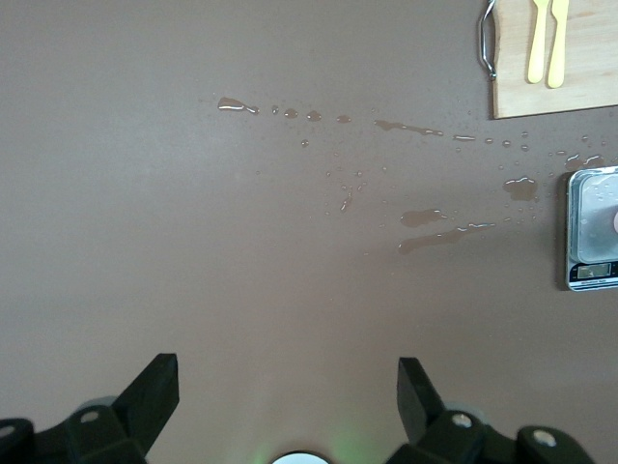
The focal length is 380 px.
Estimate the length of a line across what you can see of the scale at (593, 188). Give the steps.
Physical size ~ 20.2 cm
Edge pixels: (591, 169), (591, 289)
Apparent size = 289 - 169 = 120 px
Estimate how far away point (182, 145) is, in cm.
59.5
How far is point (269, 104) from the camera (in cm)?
58.4
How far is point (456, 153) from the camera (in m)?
0.601
